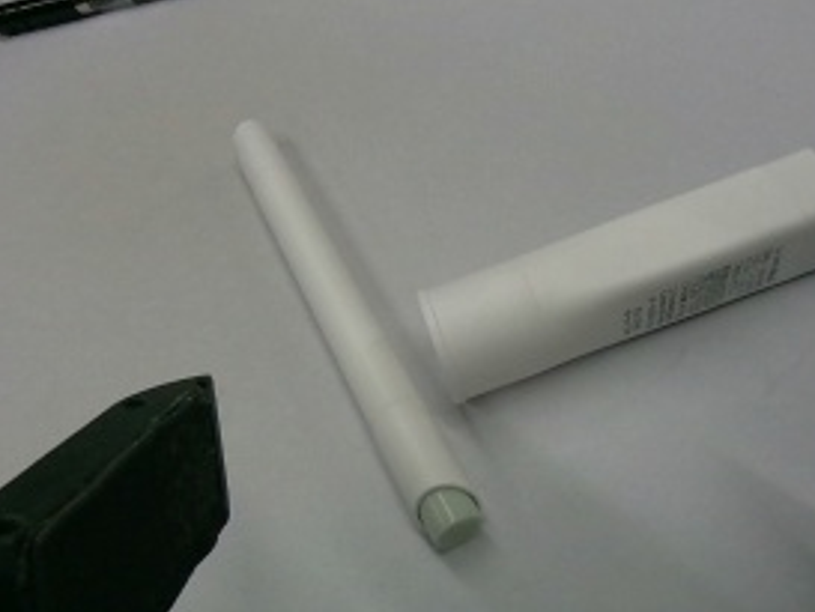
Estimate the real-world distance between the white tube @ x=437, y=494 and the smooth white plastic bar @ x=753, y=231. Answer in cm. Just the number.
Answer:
7.9
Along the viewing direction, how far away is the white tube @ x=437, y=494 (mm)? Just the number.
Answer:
119
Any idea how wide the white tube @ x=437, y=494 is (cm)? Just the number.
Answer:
1.2
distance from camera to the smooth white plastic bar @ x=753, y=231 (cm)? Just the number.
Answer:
12.6
